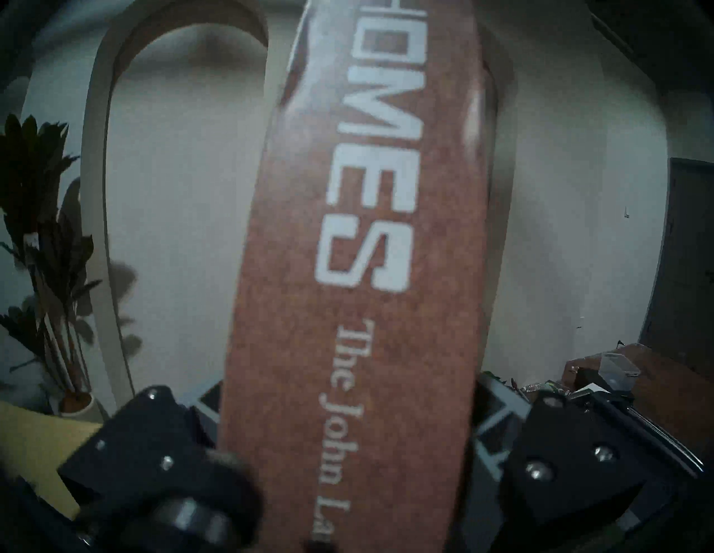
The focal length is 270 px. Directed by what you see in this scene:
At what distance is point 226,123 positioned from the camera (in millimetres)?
1177

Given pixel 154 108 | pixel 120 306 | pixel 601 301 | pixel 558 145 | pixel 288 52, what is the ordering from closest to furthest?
pixel 288 52
pixel 154 108
pixel 120 306
pixel 558 145
pixel 601 301

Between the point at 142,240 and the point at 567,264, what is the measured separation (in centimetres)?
245.6

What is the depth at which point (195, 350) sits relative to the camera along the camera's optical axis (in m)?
1.41

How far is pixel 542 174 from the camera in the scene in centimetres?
141.4

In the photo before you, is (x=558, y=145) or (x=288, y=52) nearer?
(x=288, y=52)

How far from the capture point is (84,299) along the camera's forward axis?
1033mm

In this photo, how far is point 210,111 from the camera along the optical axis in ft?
3.76

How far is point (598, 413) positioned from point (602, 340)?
8.849 ft

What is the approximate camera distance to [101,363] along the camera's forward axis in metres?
1.11

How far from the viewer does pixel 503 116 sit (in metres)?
1.41

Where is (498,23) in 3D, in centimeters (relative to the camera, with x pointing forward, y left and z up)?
(116.1, -79.3, 138.0)

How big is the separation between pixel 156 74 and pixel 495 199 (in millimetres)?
1896

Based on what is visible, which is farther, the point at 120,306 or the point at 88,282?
the point at 120,306

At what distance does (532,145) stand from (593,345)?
1.99 m

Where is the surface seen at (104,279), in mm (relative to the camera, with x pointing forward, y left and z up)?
(1157, 1217, -14)

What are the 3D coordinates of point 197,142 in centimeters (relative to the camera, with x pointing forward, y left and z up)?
(116.8, 72.6, 62.7)

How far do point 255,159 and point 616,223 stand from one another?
274.3 cm

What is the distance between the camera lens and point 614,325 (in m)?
2.20

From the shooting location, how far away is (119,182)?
1124mm

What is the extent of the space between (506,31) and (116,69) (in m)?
2.04

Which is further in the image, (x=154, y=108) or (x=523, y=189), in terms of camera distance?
(x=523, y=189)

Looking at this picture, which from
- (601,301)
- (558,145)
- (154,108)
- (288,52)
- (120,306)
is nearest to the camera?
(288,52)
